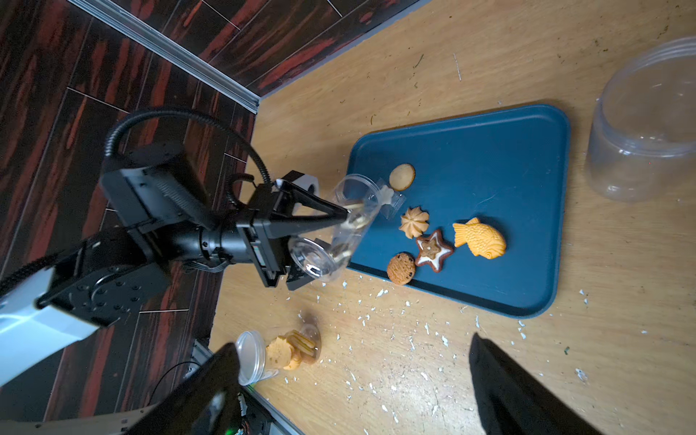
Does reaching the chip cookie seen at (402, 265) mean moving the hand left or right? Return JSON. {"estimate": "right"}
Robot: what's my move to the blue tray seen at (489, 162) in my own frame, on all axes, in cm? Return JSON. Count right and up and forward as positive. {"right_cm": 16.7, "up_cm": 0.8, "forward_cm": 23.6}
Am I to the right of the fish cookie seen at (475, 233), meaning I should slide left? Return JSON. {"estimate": false}
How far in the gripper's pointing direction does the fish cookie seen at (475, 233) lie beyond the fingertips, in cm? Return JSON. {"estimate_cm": 18.2}
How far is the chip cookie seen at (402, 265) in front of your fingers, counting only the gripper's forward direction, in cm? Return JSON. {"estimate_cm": 20.8}
